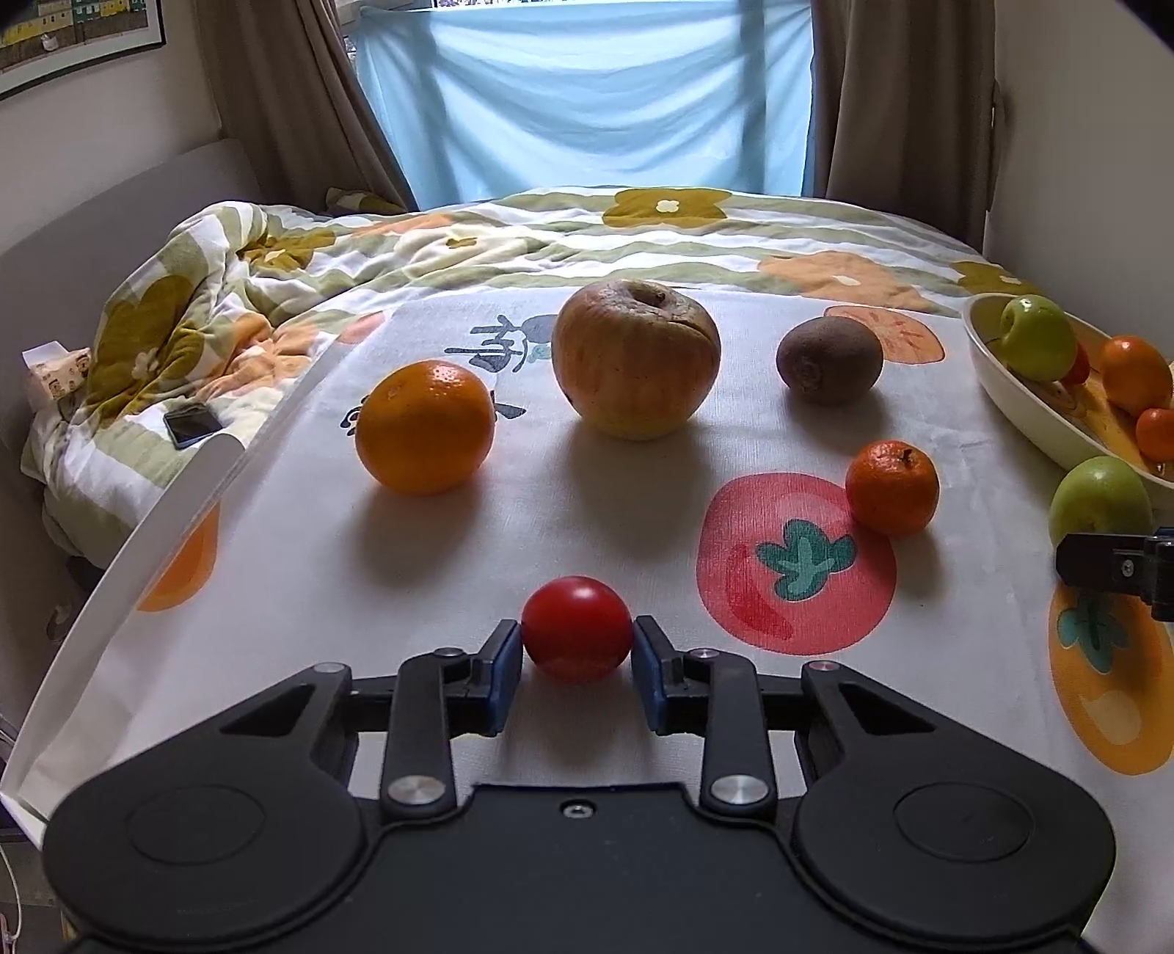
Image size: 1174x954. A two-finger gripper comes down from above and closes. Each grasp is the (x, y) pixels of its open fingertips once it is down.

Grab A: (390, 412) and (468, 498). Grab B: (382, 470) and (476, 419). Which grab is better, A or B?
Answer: A

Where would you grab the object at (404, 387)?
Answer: [[341, 487], [515, 404]]

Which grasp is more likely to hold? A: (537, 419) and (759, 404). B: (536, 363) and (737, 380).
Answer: B

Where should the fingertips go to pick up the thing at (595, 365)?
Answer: [[536, 371], [732, 354]]

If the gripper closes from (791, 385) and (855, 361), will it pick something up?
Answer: No

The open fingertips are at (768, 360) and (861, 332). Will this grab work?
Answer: No

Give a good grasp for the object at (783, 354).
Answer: [[765, 364], [886, 402]]

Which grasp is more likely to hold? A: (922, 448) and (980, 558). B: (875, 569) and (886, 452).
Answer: B

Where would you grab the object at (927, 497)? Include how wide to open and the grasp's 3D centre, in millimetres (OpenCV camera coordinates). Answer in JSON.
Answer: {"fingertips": [[800, 489], [965, 520]], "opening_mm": 75, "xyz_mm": [122, -1, 192]}

